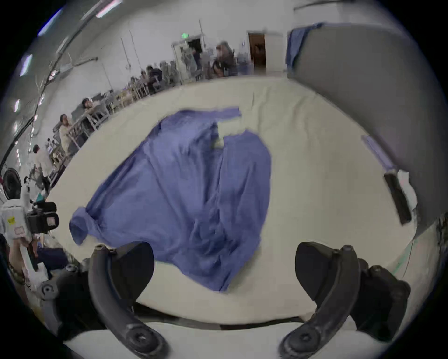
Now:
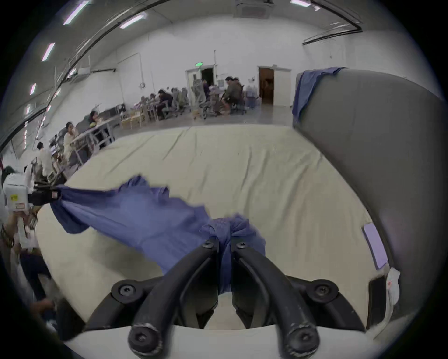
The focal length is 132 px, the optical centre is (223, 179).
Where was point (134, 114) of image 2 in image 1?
[125, 94]
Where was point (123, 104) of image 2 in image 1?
[111, 90]
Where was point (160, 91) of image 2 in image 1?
[148, 68]
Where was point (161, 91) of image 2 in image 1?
[149, 68]
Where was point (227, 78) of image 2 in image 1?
[217, 46]
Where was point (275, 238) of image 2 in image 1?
[289, 130]
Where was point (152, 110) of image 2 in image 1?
[142, 88]
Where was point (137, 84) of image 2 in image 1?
[122, 67]
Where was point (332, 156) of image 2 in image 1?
[326, 92]
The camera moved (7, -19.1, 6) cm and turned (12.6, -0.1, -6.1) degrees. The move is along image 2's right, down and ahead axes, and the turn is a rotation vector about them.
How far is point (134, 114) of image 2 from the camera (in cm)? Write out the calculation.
In image 1: (125, 94)
Lens distortion: too large to triangulate
Depth ~ 383.6 cm
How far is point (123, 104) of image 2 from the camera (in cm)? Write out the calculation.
In image 1: (111, 90)
Lens distortion: too large to triangulate
Depth ~ 572.8 cm
